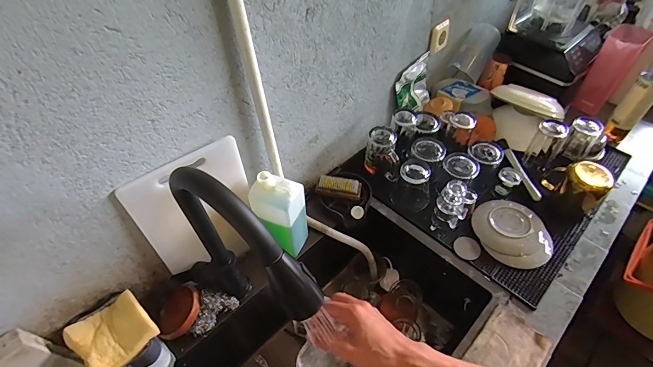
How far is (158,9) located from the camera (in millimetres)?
435

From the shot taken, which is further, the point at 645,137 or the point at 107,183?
the point at 645,137

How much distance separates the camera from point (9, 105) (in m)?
0.382

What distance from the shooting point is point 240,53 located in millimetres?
545

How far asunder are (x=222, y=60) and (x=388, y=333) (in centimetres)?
45.9

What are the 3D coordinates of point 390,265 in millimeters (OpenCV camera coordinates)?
(171, 220, 922)

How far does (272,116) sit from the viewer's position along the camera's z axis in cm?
67.4

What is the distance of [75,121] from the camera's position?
1.426 feet

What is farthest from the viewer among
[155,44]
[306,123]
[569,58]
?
[569,58]

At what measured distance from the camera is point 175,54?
478 mm

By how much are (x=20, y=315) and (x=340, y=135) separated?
674 millimetres

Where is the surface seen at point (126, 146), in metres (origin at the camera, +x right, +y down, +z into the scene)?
(-0.276, -0.051, 0.498)

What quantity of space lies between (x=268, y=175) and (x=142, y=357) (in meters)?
0.354

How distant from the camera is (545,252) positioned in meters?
0.794

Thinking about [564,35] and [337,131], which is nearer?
[337,131]

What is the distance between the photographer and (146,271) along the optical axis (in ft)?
2.157

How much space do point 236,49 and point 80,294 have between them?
0.466m

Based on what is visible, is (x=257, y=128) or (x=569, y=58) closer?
(x=257, y=128)

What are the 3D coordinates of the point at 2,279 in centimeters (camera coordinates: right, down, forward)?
(-42.3, 12.6, 47.4)

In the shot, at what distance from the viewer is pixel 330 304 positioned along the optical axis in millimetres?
505

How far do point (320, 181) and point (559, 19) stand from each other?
2.742 ft

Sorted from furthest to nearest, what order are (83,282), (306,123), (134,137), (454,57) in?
(454,57)
(306,123)
(83,282)
(134,137)

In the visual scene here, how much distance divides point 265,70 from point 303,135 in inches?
7.84
